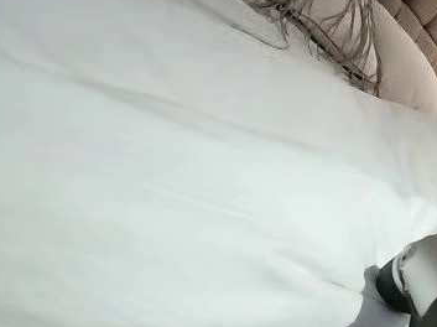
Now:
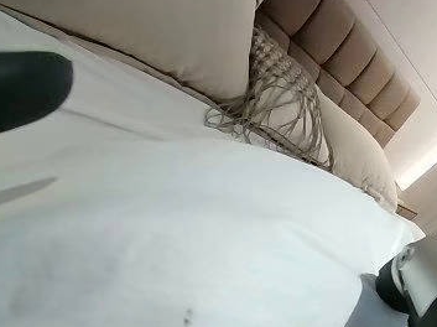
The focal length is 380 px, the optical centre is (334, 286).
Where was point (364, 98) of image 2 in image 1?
[423, 16]
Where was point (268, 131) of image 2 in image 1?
[308, 26]
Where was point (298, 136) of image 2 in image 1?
[344, 36]
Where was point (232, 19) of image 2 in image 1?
out of view
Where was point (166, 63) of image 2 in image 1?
out of view
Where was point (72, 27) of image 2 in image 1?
out of view
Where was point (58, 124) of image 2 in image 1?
out of view
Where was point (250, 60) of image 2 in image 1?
out of view
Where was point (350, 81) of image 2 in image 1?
out of view
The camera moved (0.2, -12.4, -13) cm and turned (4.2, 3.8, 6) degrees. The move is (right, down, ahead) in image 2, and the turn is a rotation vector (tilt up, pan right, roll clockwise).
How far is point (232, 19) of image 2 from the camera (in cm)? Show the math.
Same point in image 1: out of view, so can't triangulate
Depth ≈ 103.4 cm
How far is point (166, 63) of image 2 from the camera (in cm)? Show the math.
Same point in image 1: out of view, so can't triangulate
Depth ≈ 91.3 cm
